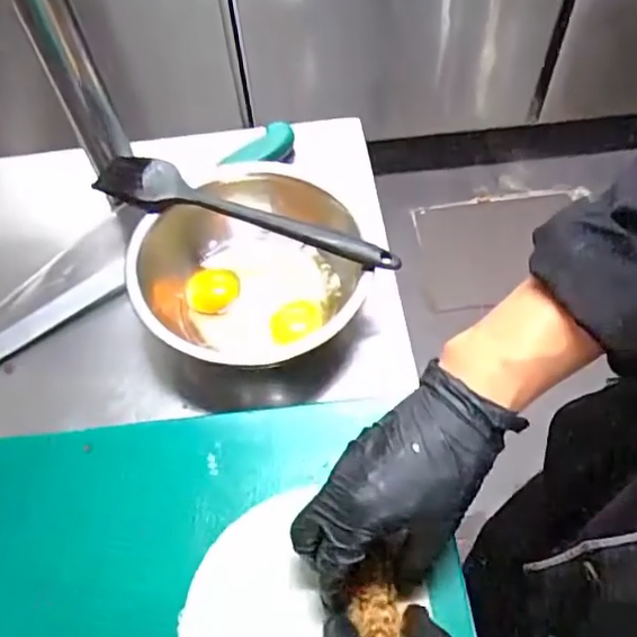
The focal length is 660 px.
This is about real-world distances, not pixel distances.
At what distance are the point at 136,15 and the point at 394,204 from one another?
33.94 inches

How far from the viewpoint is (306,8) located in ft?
5.231

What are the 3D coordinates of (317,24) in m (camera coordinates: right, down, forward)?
(0.000, -0.719, 1.641)

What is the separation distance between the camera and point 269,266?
0.573 metres

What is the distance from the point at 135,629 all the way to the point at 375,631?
174 millimetres

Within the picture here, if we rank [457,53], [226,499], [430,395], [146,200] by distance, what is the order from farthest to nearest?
[457,53] > [146,200] > [226,499] > [430,395]

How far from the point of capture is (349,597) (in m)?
0.386

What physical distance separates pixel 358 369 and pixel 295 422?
0.284 feet

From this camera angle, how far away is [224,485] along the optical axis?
0.450 metres

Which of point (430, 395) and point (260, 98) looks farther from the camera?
point (260, 98)

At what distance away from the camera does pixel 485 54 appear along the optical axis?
1485mm

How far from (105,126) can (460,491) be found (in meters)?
0.405

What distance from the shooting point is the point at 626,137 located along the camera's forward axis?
1.789 metres

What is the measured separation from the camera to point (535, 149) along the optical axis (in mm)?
1738

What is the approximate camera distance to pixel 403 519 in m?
0.344

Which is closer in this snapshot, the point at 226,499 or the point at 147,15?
the point at 226,499

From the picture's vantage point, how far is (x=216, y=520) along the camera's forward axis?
1.471 ft

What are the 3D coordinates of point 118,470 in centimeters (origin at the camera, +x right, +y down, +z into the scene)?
(-13.9, 10.7, 46.0)

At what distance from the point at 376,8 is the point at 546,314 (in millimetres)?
1490

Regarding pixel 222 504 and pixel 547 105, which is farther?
pixel 547 105

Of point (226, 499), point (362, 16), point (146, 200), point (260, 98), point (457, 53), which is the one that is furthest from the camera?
point (260, 98)

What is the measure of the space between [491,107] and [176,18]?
0.893 meters

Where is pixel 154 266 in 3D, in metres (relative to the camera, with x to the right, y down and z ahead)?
(-0.134, -0.042, 0.547)
